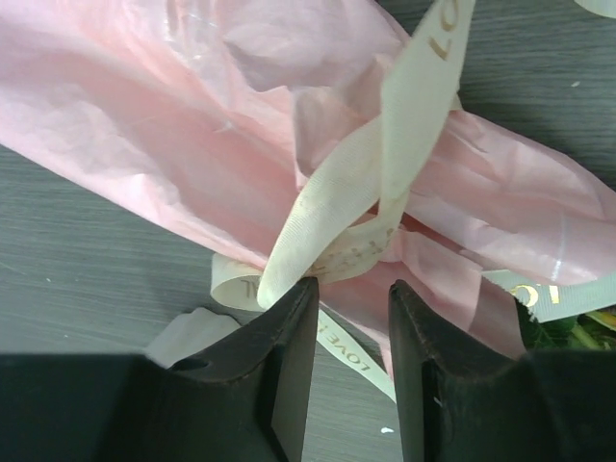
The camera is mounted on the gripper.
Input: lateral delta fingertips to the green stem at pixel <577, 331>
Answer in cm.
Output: 9.3 cm to the right.
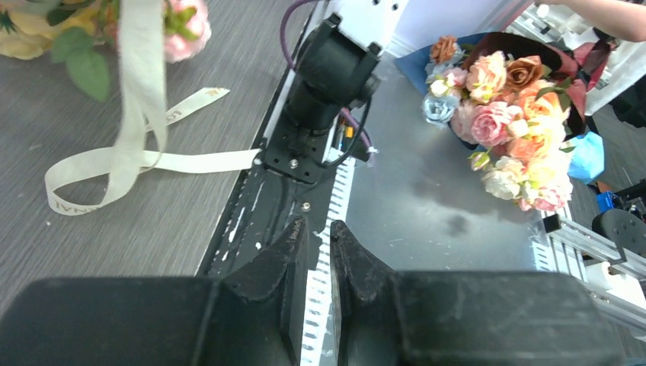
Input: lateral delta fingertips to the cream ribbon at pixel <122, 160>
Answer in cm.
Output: 19.0 cm to the left.
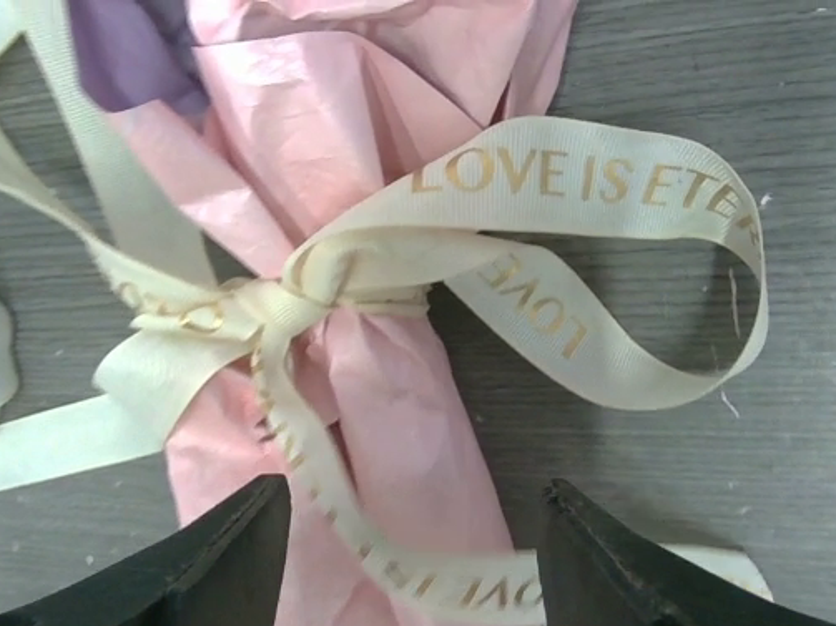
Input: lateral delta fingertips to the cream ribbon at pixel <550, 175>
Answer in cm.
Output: 3.0 cm to the right.
